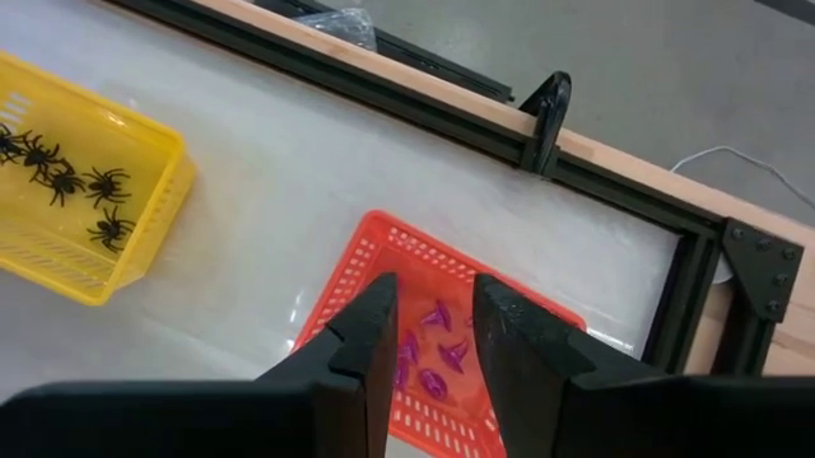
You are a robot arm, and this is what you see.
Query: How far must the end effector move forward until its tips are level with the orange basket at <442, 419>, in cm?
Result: That'd be 12.6 cm.
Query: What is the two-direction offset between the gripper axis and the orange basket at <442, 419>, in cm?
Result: Go 1.5 cm right and 17.0 cm down.
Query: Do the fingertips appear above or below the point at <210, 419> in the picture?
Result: In the picture, the fingertips are above the point at <210, 419>.
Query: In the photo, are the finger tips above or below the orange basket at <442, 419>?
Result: The finger tips appear above the orange basket at <442, 419> in the photo.
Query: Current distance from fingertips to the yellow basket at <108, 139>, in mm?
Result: It measures 304 mm.
